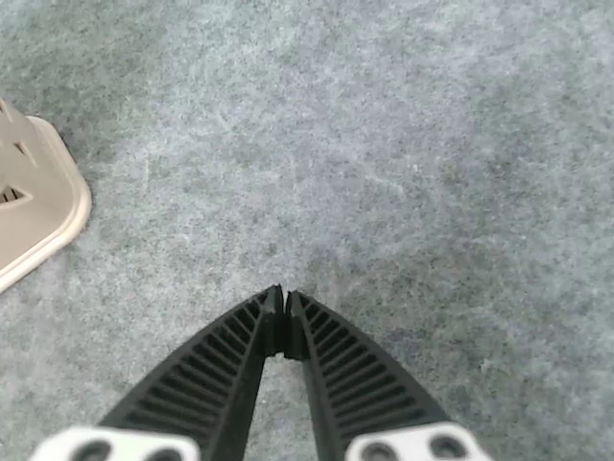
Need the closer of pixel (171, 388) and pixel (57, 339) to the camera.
Pixel (171, 388)
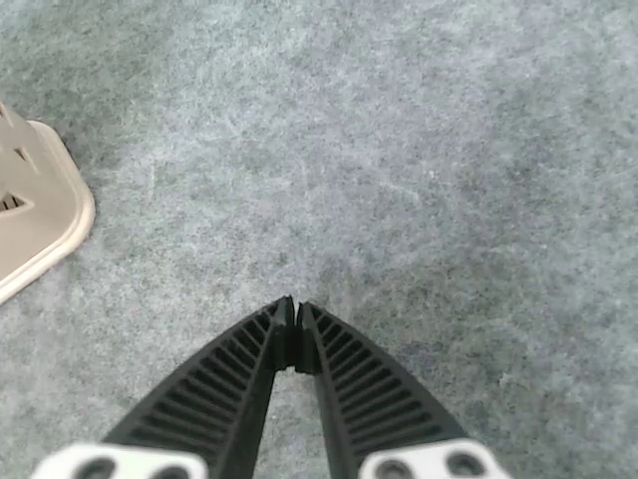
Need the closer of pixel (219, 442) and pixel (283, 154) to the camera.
Pixel (219, 442)
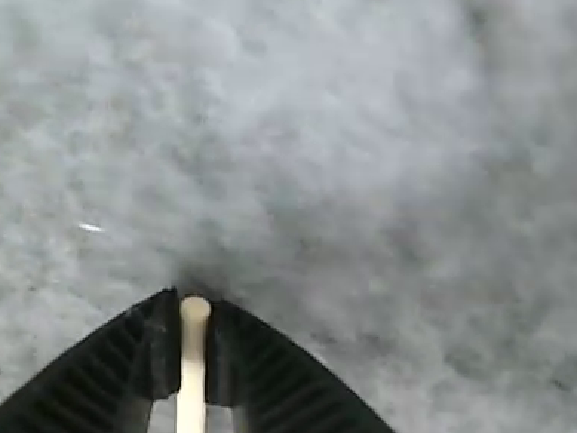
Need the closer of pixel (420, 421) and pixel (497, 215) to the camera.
Pixel (497, 215)
